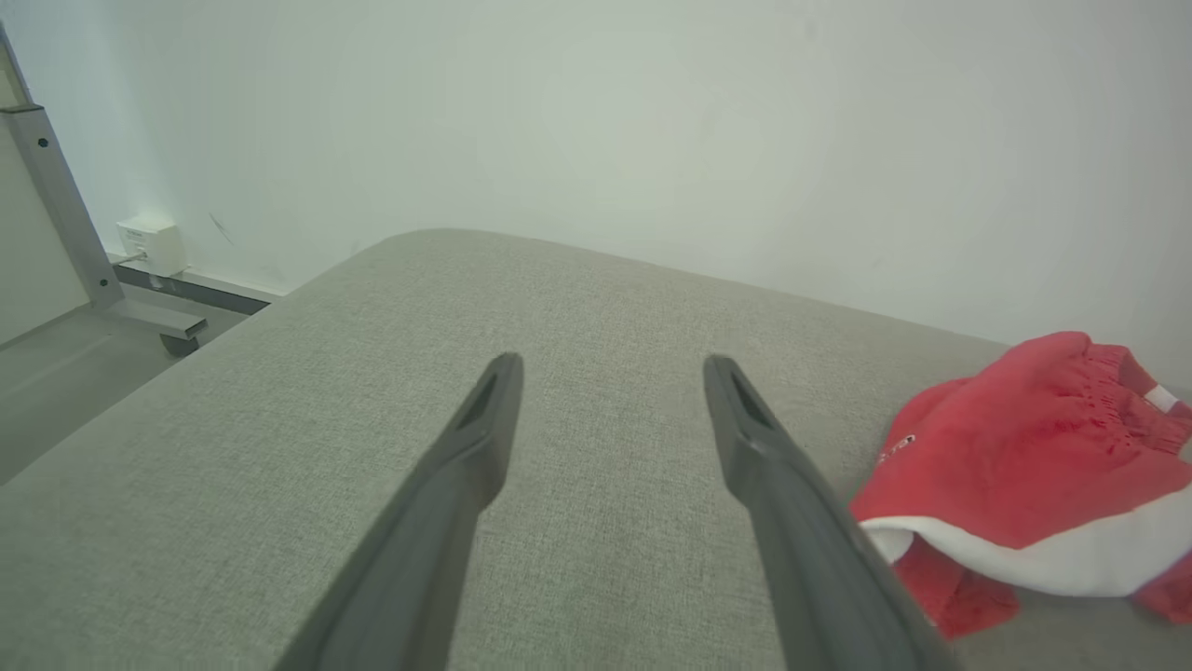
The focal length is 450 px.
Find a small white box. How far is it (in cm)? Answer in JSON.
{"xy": [150, 244], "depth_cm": 79.7}
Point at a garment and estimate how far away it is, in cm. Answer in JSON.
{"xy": [1034, 465], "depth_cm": 22.9}
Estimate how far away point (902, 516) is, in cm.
17.4
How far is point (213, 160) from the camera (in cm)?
72.6
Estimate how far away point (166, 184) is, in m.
0.771
